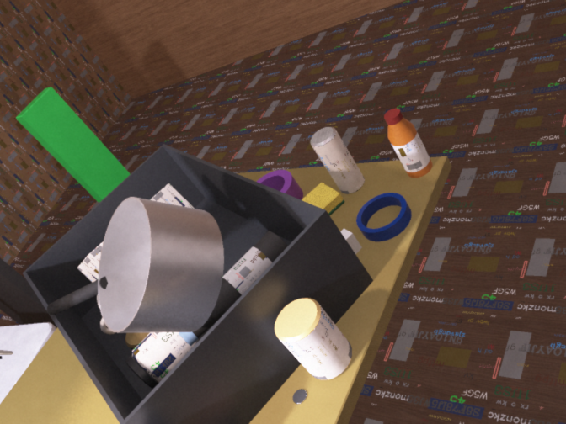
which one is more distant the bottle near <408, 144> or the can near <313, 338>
bottle
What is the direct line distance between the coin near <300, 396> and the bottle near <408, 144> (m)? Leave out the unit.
0.47
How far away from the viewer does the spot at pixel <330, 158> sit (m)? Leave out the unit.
1.10
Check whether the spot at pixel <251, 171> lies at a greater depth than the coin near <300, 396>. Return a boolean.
True
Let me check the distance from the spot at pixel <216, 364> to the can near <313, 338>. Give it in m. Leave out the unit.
0.14
